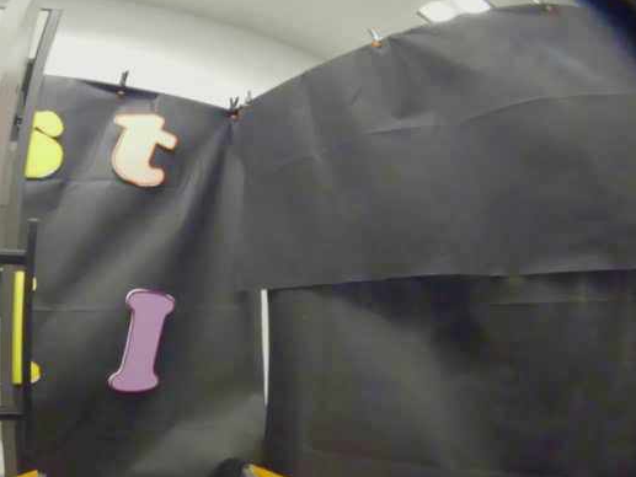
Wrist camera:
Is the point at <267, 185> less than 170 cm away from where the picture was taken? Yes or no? Yes
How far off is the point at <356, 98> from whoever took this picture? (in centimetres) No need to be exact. 96 cm
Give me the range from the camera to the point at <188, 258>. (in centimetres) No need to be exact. 103 cm
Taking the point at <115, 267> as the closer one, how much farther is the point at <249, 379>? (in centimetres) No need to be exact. 16 cm
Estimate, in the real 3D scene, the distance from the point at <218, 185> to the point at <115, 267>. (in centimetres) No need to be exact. 43 cm
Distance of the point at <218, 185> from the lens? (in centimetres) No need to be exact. 115 cm
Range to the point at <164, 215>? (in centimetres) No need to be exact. 101 cm
